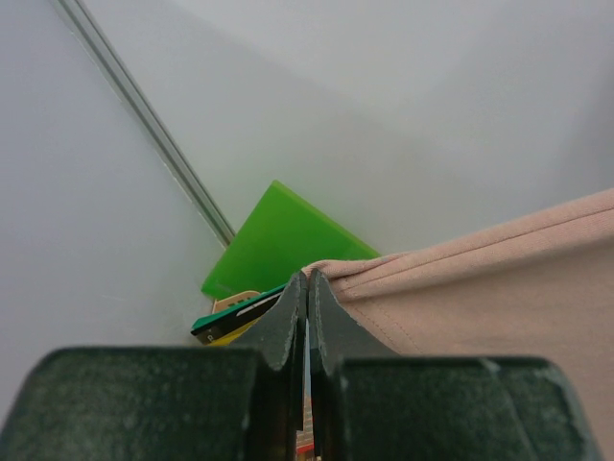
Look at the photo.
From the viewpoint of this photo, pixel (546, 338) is 16.5 centimetres away.
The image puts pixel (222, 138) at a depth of 72.4 centimetres.
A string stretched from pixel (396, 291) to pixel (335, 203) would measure 66.5 centimetres.
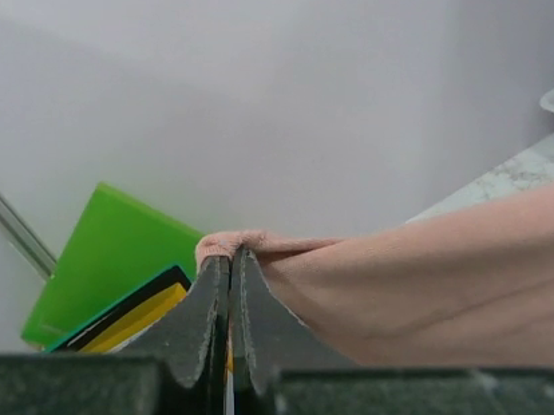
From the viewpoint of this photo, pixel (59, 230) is 85.6 centimetres away.
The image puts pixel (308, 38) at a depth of 84.2 centimetres.
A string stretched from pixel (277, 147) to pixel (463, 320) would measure 75.3 centimetres.
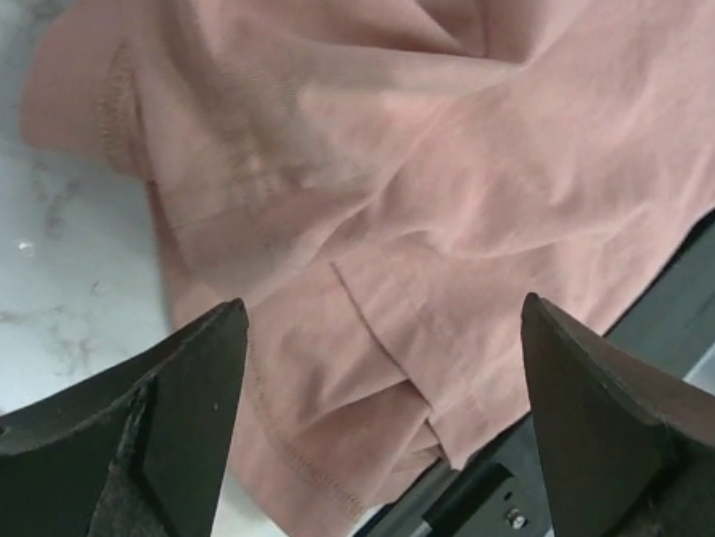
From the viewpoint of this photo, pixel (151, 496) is 9.3 centimetres away.
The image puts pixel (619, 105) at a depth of 25.8 centimetres.
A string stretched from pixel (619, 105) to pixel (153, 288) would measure 19.8 centimetres.
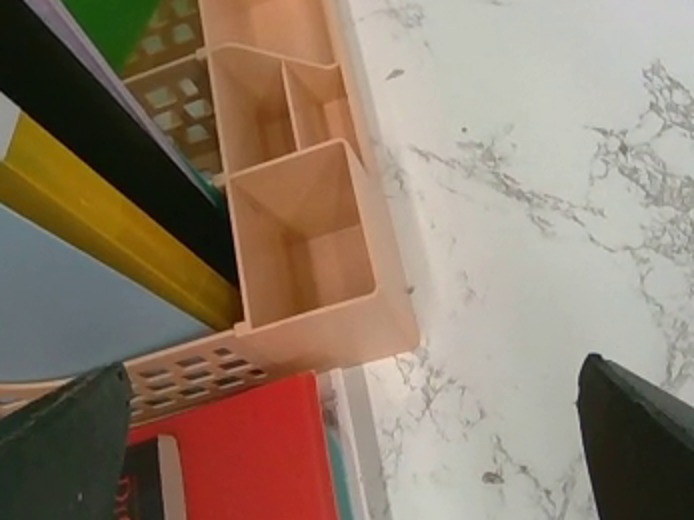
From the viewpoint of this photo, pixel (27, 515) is 10.2 centimetres away.
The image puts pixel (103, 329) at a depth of 33.5 centimetres.
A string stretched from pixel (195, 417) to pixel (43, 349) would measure 9.1 centimetres.
